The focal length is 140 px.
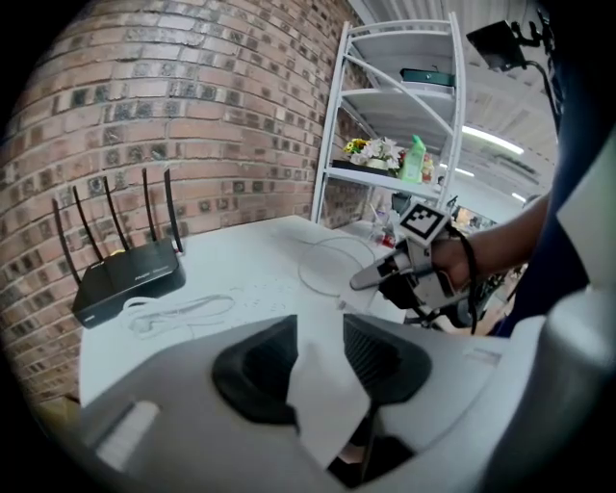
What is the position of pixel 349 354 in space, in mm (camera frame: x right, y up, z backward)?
(26, -79, -87)

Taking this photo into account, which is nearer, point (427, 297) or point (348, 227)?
point (427, 297)

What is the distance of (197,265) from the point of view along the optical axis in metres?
0.29

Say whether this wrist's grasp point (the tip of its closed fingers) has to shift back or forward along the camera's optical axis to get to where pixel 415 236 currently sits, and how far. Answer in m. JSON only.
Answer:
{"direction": "forward", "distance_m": 0.065}

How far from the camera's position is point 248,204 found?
527mm

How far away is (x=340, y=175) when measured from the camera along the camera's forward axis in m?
0.68

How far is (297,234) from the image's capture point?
52.6 centimetres

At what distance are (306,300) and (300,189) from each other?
1.936 ft

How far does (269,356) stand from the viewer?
0.06 metres

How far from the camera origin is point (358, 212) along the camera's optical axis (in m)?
1.42

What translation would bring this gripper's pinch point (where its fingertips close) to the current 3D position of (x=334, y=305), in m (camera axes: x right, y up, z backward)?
(0.033, -0.062, -0.148)

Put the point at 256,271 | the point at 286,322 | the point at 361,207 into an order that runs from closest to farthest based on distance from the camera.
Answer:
the point at 286,322
the point at 256,271
the point at 361,207

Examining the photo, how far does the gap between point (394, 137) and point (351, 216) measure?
0.78 metres

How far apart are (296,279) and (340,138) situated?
86.9cm

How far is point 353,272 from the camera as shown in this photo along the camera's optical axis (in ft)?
1.19

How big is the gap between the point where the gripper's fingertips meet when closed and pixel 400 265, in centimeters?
15.2

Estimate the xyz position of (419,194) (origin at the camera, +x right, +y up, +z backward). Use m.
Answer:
(0.407, 0.194, -0.464)

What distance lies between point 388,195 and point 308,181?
1.73 metres

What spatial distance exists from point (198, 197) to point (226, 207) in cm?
10.3

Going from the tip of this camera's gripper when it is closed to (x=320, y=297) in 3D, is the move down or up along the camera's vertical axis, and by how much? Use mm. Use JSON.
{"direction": "down", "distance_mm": 50}

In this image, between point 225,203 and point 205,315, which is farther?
point 225,203

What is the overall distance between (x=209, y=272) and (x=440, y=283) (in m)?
0.42

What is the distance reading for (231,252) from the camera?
359 mm

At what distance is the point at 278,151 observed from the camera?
1.715ft

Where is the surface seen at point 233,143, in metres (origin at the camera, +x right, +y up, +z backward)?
(-0.261, 0.332, -0.384)

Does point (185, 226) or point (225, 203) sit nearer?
point (185, 226)

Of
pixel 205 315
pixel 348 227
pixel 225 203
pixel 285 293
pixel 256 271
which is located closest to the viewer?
pixel 205 315
